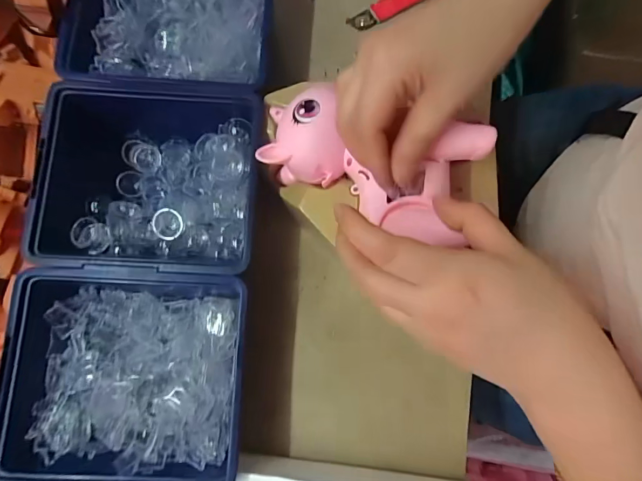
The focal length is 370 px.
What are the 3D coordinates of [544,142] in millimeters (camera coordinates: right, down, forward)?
(231, -102, 387)

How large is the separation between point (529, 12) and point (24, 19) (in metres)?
0.406

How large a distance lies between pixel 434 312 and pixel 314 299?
143mm

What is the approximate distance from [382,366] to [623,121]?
0.273 m

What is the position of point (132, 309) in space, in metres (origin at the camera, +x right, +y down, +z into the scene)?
(-0.149, 0.054, 0.295)

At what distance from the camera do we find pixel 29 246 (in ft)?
0.875

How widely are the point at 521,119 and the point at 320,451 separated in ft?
1.251

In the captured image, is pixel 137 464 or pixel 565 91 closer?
pixel 137 464

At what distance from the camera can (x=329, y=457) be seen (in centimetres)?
29.1

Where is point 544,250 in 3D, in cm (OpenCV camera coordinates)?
(18.8, 0.8, 31.5)

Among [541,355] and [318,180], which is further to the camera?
[318,180]

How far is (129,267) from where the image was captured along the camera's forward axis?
0.880 ft

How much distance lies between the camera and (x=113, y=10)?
1.045 feet

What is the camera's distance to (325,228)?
0.907 ft

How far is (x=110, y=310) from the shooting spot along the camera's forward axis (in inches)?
11.35

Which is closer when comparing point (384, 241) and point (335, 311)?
point (384, 241)

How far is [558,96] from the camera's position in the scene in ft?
1.342

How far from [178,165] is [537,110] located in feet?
1.205

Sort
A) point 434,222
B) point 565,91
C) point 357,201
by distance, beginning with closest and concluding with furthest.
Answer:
point 434,222 → point 357,201 → point 565,91

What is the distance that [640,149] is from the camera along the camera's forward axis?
24.3 centimetres

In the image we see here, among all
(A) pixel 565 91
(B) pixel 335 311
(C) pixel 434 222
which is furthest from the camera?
(A) pixel 565 91

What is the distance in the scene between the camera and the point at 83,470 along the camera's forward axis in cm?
24.9

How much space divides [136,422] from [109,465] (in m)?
0.028
